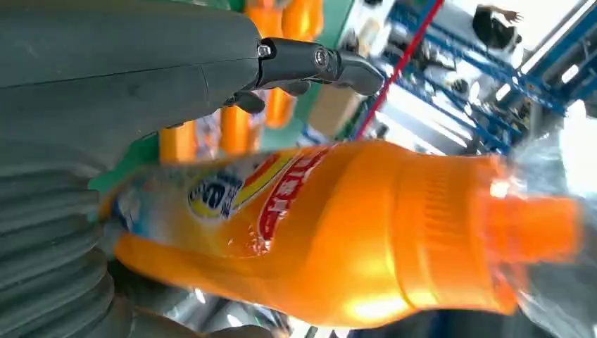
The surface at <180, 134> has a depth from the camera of 37 cm.
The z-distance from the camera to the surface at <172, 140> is 37 cm.
